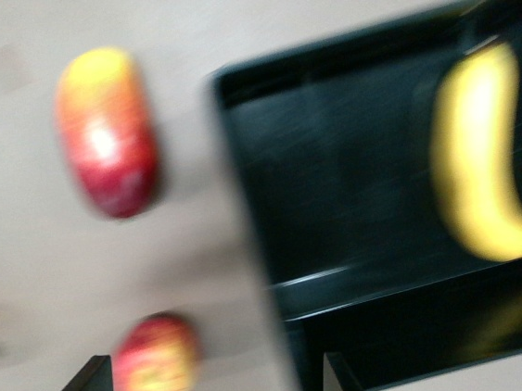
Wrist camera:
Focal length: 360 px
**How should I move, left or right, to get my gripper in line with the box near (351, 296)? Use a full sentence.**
To center on the box near (351, 296), the arm must translate right.

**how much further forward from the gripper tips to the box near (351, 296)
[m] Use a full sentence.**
The remaining forward travel before the fingers are even with the box near (351, 296) is 0.182 m.

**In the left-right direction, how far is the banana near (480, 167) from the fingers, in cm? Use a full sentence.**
Compared with the fingertips, the banana near (480, 167) sits off to the side by 20.0 cm to the right.

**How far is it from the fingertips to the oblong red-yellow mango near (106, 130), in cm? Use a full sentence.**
The Euclidean distance from the gripper fingertips to the oblong red-yellow mango near (106, 130) is 16.5 cm.

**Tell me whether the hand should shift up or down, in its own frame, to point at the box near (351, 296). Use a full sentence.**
To aim directly at the box near (351, 296), the end effector must shift, in its own frame, down.

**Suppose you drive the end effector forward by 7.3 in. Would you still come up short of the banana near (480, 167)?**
Nope.

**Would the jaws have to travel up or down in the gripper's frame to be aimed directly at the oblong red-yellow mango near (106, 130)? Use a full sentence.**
To aim directly at the oblong red-yellow mango near (106, 130), the end effector must shift, in its own frame, up.

